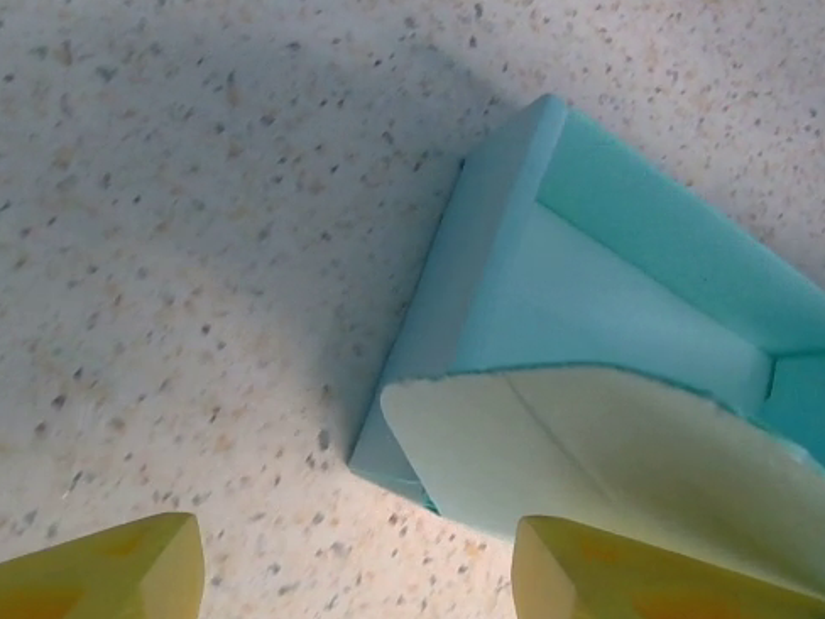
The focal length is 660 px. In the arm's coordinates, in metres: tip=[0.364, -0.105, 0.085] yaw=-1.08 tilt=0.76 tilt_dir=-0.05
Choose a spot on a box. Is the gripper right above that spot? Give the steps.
Box: pixel (619, 291)
Where the gripper would land: (224, 492)
Offset right in the image ~ 0.127 m
Offset up in the image ~ 0.059 m
Image right, in the arm's axes = (cos(yaw), sin(yaw)) = (cos(-1.08), sin(-1.08)) = (0.471, -0.882)
Image up, in the arm's axes = (-sin(yaw), cos(yaw)) = (0.882, 0.471)
Move = offset right * image right + offset up * image up = 0.127 * (0.471, -0.882) + 0.059 * (0.882, 0.471) = (0.112, -0.084) m
New position = tip + move = (0.364, -0.105) + (0.112, -0.084) = (0.476, -0.189) m
Distance to move = sqrt(0.112**2 + (-0.084)**2) = 0.140 m
Lined up (within 0.02 m)? 0.140 >= 0.02, so no
